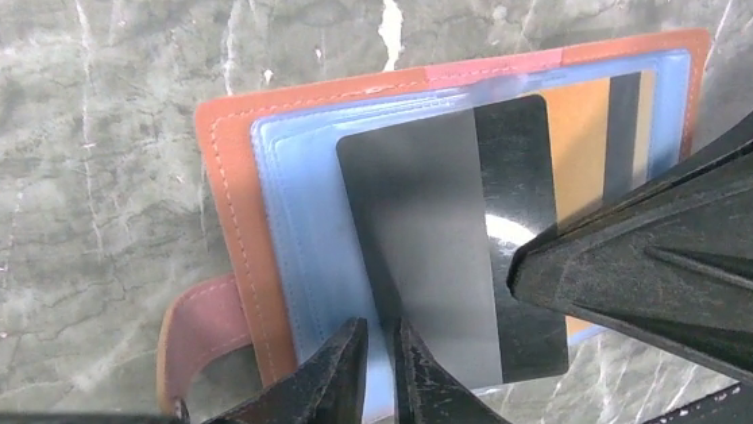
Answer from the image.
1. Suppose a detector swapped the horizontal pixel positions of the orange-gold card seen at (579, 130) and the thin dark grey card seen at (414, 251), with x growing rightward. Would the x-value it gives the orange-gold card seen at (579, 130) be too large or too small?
Too small
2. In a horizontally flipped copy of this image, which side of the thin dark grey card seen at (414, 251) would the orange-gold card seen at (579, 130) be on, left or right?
Left
